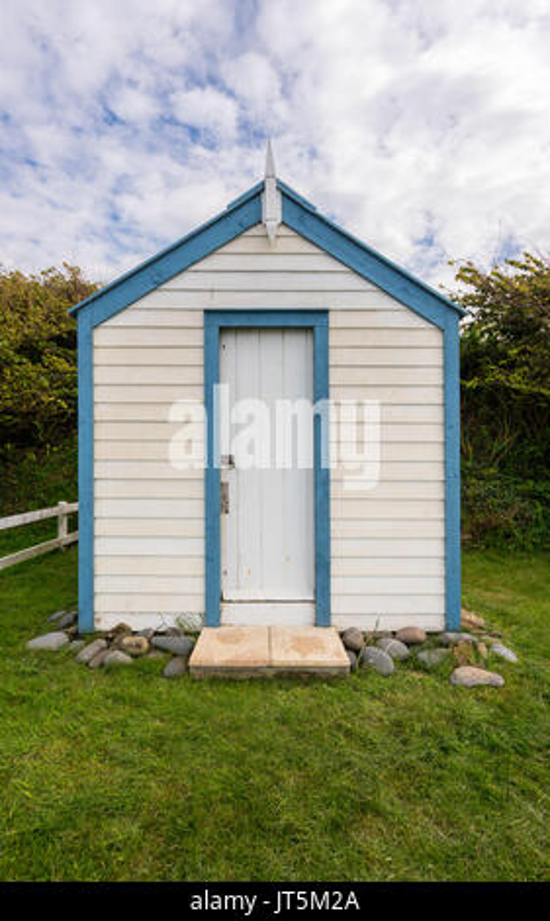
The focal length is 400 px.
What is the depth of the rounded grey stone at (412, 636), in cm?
313.9
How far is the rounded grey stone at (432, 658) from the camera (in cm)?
290.0
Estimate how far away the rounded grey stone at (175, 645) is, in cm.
301.0
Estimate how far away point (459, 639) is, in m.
3.100
